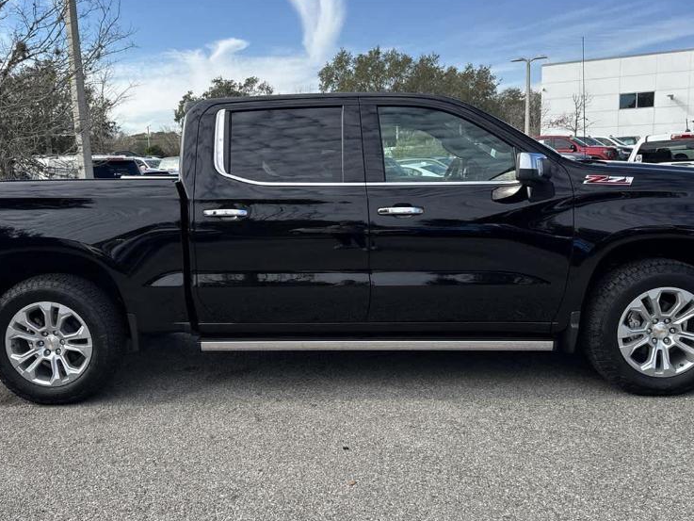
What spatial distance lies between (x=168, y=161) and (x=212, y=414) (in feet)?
67.0

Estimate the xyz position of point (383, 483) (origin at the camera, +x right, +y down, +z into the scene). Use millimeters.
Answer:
(167, 1031, 3001)

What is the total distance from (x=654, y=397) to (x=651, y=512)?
1424 millimetres

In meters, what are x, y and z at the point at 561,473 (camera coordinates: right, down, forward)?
(1.00, 1.00, 3.09)

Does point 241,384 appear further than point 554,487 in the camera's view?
Yes

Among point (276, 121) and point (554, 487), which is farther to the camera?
point (276, 121)

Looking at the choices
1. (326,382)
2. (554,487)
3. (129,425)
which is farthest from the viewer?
(326,382)

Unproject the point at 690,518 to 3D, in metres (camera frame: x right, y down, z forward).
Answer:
(1.40, 1.05, 2.72)

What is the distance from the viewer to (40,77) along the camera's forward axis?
8.80 meters

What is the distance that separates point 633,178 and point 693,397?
138 centimetres

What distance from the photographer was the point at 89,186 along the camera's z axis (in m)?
3.88

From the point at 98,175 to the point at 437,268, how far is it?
33.0 ft

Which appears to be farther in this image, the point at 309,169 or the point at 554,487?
the point at 309,169

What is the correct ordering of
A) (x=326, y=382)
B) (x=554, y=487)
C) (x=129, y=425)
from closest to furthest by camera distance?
(x=554, y=487), (x=129, y=425), (x=326, y=382)

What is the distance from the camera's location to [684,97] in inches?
2134

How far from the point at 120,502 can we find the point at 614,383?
2.91 meters

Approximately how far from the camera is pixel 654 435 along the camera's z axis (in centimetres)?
349

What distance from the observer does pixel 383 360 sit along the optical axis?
4.76 m

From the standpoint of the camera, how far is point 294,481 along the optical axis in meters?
3.03

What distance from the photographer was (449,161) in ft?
13.2

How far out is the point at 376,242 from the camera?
3.85 meters

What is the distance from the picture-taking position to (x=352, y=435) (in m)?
3.52

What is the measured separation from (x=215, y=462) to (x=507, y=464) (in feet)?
4.72
